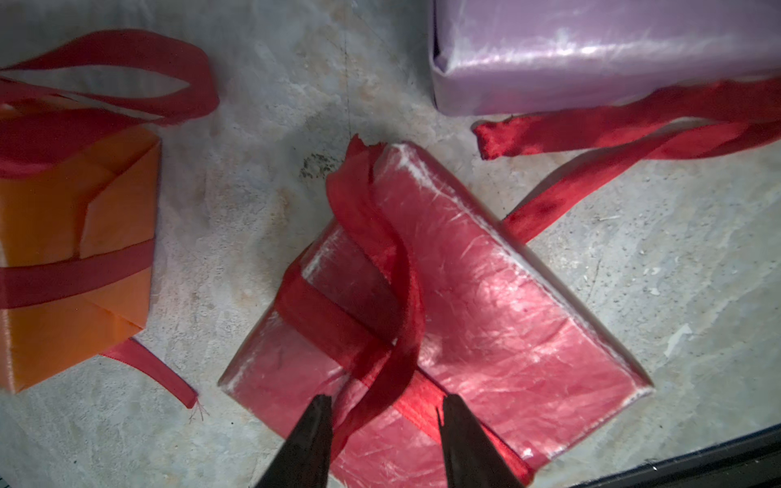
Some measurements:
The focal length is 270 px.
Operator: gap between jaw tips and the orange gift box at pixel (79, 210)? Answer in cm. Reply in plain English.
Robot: That's about 17.1 cm.
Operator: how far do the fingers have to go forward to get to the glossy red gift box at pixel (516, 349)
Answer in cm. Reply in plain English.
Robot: Around 1.6 cm forward.
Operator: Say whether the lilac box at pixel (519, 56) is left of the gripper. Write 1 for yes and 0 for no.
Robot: 0
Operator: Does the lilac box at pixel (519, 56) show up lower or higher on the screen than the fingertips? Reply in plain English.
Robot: In the photo, the lilac box at pixel (519, 56) appears higher than the fingertips.
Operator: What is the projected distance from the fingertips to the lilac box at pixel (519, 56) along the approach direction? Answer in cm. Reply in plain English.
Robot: I'd say 3.6 cm.
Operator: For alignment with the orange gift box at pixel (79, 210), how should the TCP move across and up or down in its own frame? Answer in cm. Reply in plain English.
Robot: Go 15.2 cm left and 4.3 cm up.
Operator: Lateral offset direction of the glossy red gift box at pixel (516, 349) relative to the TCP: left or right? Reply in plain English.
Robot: My answer: right.
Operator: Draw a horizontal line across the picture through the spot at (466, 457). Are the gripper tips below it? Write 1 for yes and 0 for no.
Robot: 0.
